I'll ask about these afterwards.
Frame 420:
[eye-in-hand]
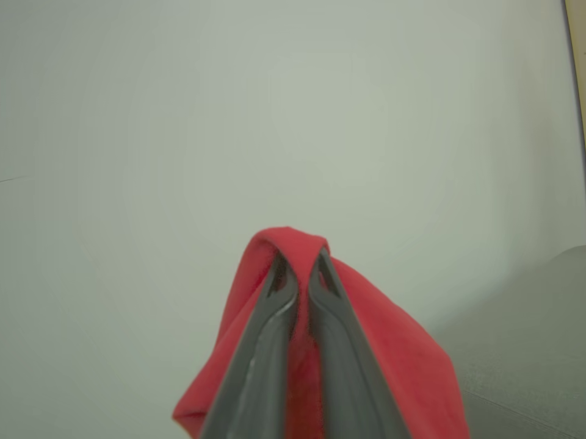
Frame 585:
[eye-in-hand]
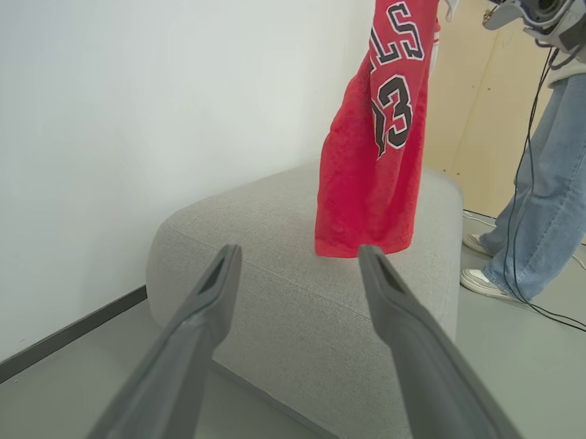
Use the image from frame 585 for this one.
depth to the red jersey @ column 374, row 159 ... 40.0 cm
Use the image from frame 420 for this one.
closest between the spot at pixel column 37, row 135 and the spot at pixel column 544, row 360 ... the spot at pixel column 37, row 135
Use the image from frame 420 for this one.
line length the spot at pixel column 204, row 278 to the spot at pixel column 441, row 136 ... 73.2 cm
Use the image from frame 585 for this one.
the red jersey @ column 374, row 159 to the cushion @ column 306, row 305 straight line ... 23.6 cm
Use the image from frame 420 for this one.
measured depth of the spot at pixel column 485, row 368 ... 54.0 cm
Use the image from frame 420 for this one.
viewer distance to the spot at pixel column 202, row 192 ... 53.8 cm
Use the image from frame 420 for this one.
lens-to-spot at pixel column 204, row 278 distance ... 54.9 cm
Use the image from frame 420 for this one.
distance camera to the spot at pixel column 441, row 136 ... 82.5 cm
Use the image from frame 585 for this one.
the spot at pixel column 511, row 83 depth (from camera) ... 161.9 cm
